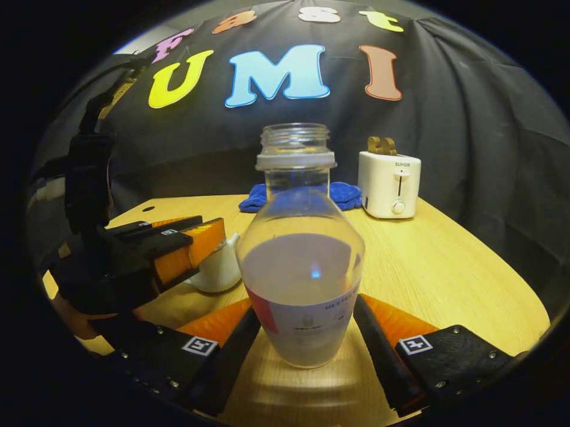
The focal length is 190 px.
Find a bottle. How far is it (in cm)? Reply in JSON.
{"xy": [299, 251], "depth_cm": 7.5}
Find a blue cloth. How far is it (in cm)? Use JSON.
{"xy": [344, 193], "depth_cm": 49.0}
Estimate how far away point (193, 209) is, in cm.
51.3
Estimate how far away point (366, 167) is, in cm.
42.8
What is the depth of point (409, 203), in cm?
37.2
